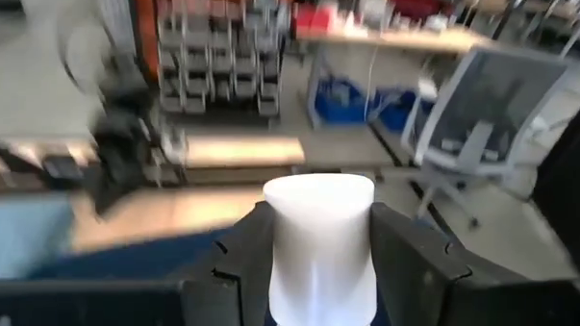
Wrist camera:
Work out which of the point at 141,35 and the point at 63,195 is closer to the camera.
I'd say the point at 63,195.
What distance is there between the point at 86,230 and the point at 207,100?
Estimated: 1.78 meters.
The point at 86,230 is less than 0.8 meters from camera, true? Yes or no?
Yes
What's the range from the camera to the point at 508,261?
1.63 meters from the camera.
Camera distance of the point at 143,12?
Roughly 2.04 meters from the viewpoint.
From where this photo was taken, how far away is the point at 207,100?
The camera is 2.23 meters from the point at 207,100.
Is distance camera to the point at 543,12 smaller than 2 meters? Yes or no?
No
